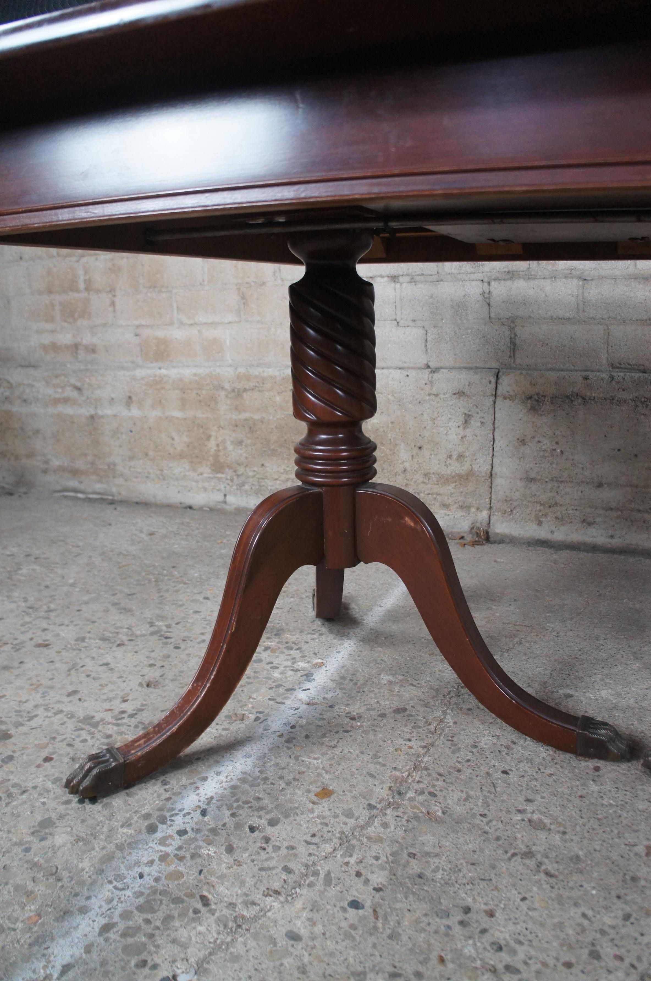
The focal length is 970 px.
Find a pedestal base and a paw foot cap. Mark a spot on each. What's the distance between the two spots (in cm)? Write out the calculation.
Pedestal base: pixel (254, 605), depth ≈ 121.9 cm
Paw foot cap: pixel (98, 774), depth ≈ 115.7 cm
Gap in the image plane ≈ 26.5 cm
Depth gap = 121.9 − 115.7 = 6.2 cm
Straight-line distance = √(gap in the image plane² + depth gap²) = √(26.5² + 6.2²) = 27.2 cm
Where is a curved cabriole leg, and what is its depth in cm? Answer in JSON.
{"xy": [228, 644], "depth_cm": 120.5}
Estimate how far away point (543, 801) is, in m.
1.15
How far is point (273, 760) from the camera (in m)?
1.24
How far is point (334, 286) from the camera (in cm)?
124.4
